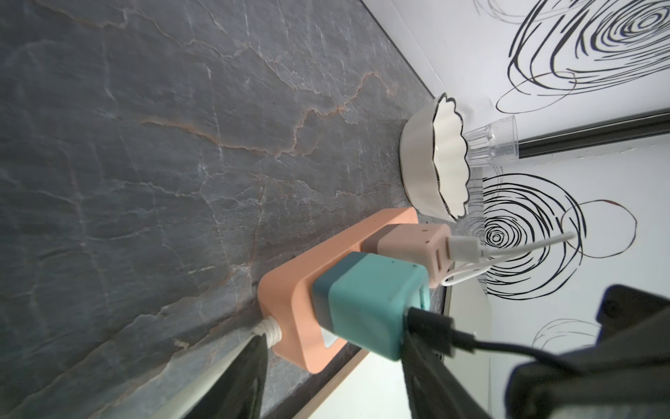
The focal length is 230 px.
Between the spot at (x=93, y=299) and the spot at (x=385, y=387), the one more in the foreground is the spot at (x=93, y=299).
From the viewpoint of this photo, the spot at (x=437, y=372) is 7.0 cm away.
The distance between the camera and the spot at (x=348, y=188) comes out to 19.9 cm.
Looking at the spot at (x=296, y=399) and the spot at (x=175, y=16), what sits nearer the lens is the spot at (x=175, y=16).
